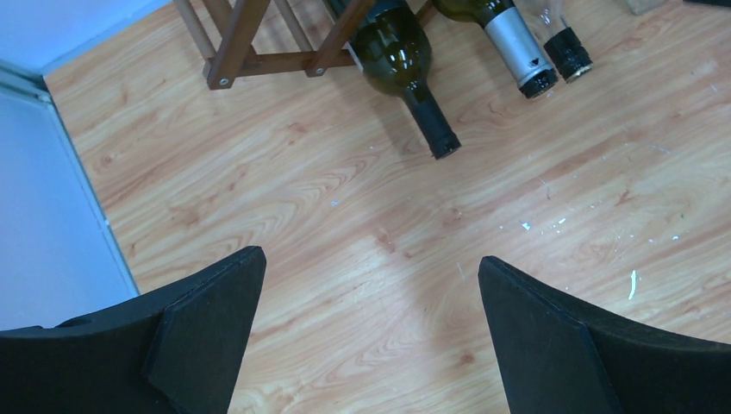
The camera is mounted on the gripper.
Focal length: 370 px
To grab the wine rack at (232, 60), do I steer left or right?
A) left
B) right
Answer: A)
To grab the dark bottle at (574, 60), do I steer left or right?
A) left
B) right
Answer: B)
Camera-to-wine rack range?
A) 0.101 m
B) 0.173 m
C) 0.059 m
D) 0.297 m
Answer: D)
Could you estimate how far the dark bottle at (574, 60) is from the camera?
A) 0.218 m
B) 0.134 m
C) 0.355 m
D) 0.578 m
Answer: C)
